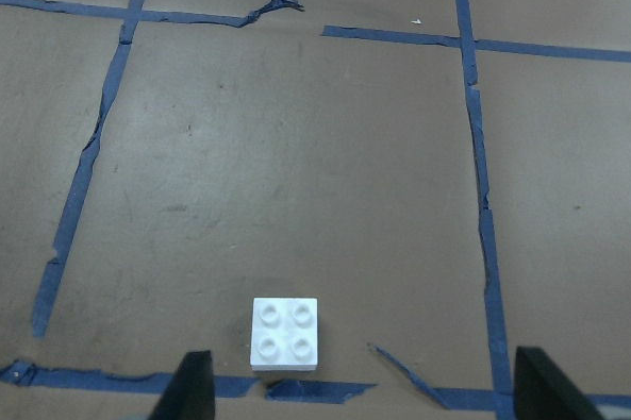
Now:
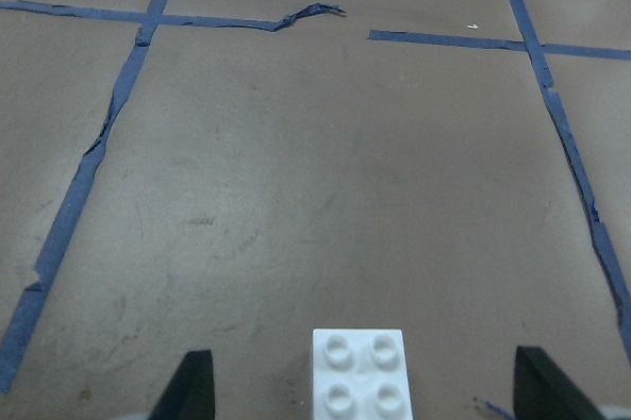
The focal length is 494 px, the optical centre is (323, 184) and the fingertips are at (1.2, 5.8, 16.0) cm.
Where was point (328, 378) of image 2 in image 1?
[262, 333]
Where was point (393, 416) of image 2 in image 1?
[304, 358]
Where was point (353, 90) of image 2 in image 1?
[304, 88]
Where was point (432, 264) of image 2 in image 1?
[352, 243]
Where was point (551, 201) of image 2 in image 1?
[453, 191]
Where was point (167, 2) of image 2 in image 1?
out of view
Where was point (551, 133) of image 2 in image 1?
[466, 129]
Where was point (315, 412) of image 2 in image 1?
[251, 355]
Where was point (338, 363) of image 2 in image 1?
[269, 322]
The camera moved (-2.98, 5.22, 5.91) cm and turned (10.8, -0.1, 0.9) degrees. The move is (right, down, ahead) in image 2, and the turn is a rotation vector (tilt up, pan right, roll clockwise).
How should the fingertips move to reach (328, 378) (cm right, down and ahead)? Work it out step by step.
Match in image 1: (262, 333)
Lens distortion: small
Without the rotation = (262, 333) rotated by (-10.8, 0.1, -0.9) degrees = (261, 443)
Shift in x = 261 - 328 = -67 px
Pixels from centre = 261 - 323 = -62 px
Depth = (focal length × move right - pixels from centre × move ahead) / shift = (494 × (-2.98) - (-62) × 5.91) / (-67) = (-1472.12 - (-366.42)) / (-67) = -1105.7 / (-67) = 16.5 cm
Right of the camera = (x - centre x) × depth / focal length = (328 - 323) × 16.5 / 494 = 0.2 cm
Down from the camera = (y - centre y) × depth / focal length = (378 - 184) × 16.5 / 494 = 6.5 cm
From the fingertips = (right, down, depth) - fingertips = (0.2, 6.5, 16.5) - (1.2, 5.8, 16.0) = (-1.0, 0.7, 0.5) cm
Between the fingers? yes
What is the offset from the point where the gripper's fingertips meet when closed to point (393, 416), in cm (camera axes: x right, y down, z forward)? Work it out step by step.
Match in image 1: (304, 358)
Lens distortion: small
Without the rotation = (304, 358) rotated by (-10.8, 0.1, -0.9) degrees = (307, 472)
Shift in x = 307 - 393 = -86 px
Pixels from centre = 307 - 323 = -16 px
Depth = (focal length × move right - pixels from centre × move ahead) / shift = (494 × (-2.98) - (-16) × 5.91) / (-86) = (-1472.12 - (-94.56)) / (-86) = -1377.56 / (-86) = 16.0 cm
Right of the camera = (x - centre x) × depth / focal length = (393 - 323) × 16.0 / 494 = 2.3 cm
Down from the camera = (y - centre y) × depth / focal length = (416 - 184) × 16.0 / 494 = 7.5 cm
From the fingertips = (right, down, depth) - fingertips = (2.3, 7.5, 16.0) - (1.2, 5.8, 16.0) = (1.1, 1.7, 0.0) cm
Between the fingers? maybe
